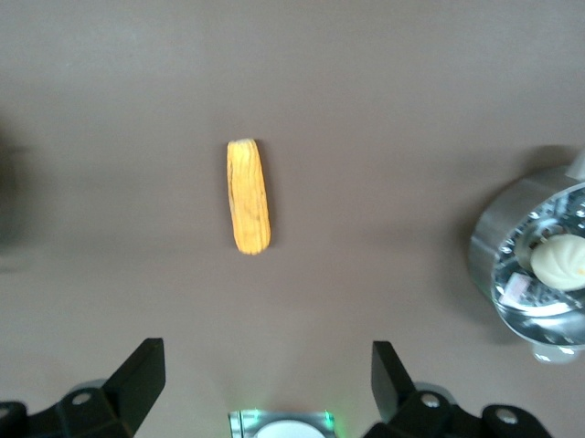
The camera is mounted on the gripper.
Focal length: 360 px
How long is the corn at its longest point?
15.4 centimetres
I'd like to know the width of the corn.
4.9 centimetres
